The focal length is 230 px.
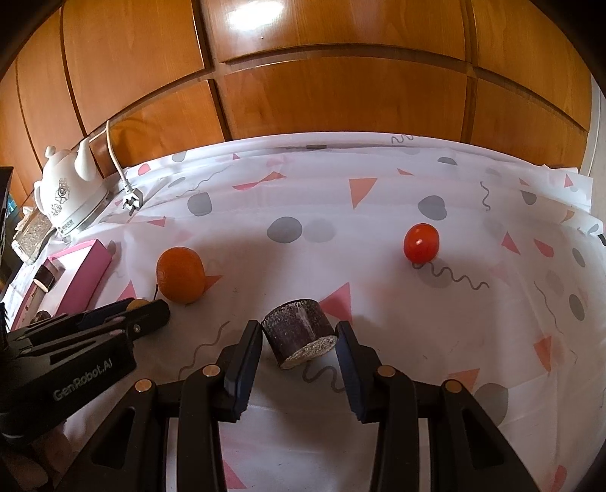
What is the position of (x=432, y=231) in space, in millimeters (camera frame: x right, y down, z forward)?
(98, -24, 149)

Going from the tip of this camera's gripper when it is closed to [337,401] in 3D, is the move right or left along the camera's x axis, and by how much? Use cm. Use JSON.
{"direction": "right", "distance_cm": 1.9}

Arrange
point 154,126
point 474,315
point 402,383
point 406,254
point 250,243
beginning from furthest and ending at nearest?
point 154,126 > point 250,243 > point 406,254 > point 474,315 > point 402,383

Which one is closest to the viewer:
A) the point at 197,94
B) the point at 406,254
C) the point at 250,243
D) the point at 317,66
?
the point at 406,254

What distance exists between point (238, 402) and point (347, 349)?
0.052 m

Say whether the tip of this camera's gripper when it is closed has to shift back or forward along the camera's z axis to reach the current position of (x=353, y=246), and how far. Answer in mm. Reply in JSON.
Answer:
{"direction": "forward", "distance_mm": 53}

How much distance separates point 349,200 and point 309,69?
22.0cm

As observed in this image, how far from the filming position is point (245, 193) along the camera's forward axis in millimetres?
216

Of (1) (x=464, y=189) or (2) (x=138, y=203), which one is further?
(2) (x=138, y=203)

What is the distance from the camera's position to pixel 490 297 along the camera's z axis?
0.424ft

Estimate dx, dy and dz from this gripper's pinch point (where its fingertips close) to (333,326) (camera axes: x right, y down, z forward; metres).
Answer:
(0.021, 0.002, 0.009)

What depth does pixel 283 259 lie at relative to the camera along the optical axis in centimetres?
18.1

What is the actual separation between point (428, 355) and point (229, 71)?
41.4 cm

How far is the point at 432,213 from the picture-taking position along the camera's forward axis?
0.617 feet

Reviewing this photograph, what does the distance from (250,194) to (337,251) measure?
103 mm

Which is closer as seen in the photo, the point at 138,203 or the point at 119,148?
the point at 138,203

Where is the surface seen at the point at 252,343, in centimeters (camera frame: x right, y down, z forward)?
(-2.1, 3.6, 10.1)

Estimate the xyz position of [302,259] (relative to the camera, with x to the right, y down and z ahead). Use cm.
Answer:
(0.4, -0.4, 18.0)

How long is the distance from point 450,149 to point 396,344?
12.12 inches

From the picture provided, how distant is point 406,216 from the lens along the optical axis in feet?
0.628

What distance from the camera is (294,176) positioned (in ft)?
0.866

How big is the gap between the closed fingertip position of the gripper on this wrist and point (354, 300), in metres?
0.043

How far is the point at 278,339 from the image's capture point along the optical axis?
108 mm

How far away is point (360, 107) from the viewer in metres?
0.273

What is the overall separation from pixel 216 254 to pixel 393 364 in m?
0.159

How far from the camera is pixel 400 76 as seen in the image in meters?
0.222

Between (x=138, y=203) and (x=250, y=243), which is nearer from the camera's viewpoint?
(x=250, y=243)
